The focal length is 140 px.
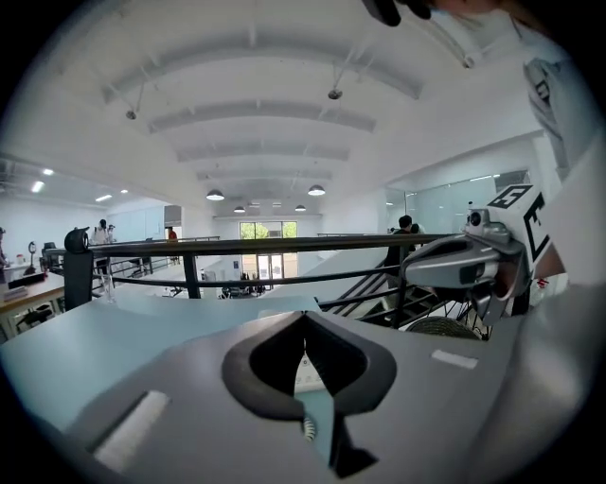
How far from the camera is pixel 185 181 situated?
418.1 centimetres

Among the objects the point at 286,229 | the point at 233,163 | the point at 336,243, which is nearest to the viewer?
the point at 336,243

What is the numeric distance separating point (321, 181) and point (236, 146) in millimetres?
3566

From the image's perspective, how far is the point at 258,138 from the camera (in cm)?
349.5

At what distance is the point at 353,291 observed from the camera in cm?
245.4

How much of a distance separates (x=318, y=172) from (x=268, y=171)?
1947mm

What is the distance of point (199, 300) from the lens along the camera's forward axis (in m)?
0.588

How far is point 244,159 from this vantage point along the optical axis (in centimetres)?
427.8

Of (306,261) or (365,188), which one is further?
(306,261)

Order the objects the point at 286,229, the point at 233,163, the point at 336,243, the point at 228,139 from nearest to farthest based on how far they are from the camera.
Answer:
the point at 336,243 → the point at 228,139 → the point at 233,163 → the point at 286,229

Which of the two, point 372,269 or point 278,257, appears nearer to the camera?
point 372,269

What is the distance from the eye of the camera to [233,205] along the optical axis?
662.7cm

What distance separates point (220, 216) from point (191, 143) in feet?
13.584

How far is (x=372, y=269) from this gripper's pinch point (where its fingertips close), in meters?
0.930

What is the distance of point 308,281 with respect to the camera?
803 millimetres

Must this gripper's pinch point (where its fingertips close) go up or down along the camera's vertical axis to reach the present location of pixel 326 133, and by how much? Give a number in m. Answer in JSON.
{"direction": "up", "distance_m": 3.030}

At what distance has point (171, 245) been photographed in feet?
2.025

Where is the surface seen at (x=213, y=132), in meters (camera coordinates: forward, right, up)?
(2.935, -2.426, 2.937)

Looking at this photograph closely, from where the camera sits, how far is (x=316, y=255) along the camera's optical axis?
808.2 centimetres

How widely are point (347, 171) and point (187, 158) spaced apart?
570.5 centimetres

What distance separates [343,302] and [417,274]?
0.816 metres

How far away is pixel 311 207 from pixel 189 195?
5493 mm

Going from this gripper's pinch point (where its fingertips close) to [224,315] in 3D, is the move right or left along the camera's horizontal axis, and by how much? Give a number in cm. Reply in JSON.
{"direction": "left", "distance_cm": 31.2}

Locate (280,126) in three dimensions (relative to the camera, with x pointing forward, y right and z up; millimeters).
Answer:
(3089, -574, 2979)

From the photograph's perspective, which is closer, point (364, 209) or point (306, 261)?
point (364, 209)

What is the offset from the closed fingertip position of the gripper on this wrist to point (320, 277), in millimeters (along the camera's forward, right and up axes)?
(705, 95, -164)

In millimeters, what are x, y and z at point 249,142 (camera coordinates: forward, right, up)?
(3614, -1594, 2947)
